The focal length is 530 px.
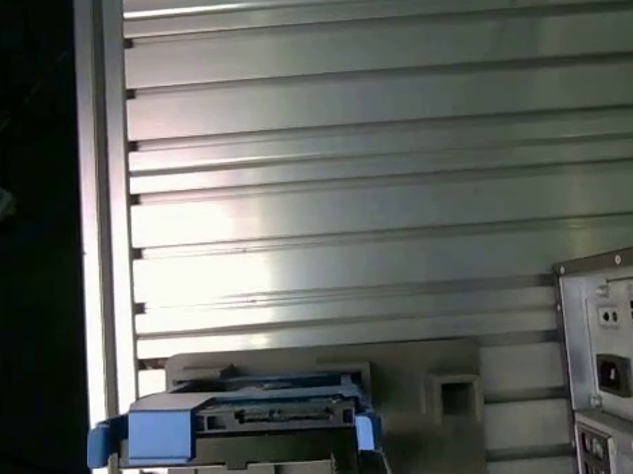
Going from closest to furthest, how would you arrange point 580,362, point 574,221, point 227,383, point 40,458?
point 227,383
point 580,362
point 574,221
point 40,458

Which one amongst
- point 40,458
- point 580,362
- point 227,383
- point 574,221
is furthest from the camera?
point 40,458

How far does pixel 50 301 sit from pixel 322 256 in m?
1.044

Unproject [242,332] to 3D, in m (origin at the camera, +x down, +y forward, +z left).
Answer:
(0.068, 0.372, 0.053)

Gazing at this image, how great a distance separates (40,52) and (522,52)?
1260 mm

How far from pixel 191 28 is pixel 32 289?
3.356 feet

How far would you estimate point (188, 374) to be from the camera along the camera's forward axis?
348mm

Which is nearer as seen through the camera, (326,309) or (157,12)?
(326,309)

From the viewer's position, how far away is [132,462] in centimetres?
20.7

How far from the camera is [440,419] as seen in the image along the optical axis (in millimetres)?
317

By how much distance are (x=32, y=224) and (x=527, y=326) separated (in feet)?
3.914

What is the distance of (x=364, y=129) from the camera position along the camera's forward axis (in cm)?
39.1

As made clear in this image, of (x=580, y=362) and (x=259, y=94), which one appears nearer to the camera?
(x=580, y=362)

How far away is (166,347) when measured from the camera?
37.2cm

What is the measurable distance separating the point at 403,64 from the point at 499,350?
8.58 inches

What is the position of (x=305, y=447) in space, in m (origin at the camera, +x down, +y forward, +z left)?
(0.086, 0.211, 0.005)

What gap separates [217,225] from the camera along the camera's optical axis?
15.11 inches

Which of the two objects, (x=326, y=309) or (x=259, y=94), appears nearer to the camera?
(x=326, y=309)

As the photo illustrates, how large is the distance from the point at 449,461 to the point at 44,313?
3.658 ft

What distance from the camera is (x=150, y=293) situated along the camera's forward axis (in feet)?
1.239

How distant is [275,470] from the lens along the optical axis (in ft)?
1.140

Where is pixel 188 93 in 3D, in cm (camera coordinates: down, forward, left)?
(-10.6, 39.9, 9.4)

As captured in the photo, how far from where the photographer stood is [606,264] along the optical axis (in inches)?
11.70
